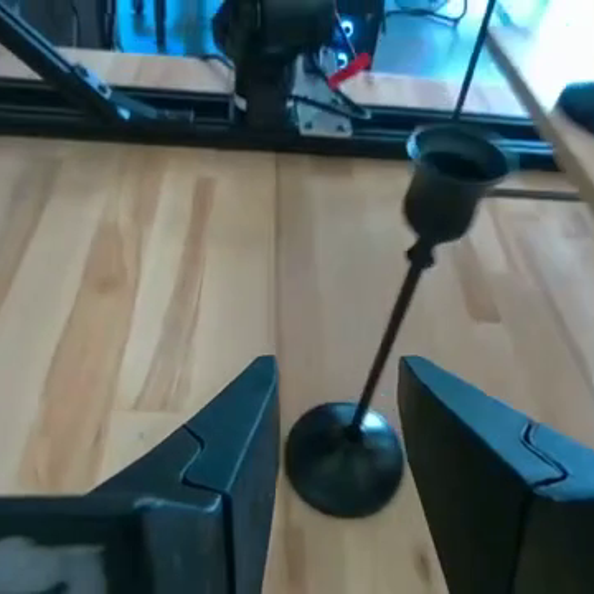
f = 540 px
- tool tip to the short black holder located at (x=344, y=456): 0.200m
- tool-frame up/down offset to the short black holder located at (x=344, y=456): 0.132m down
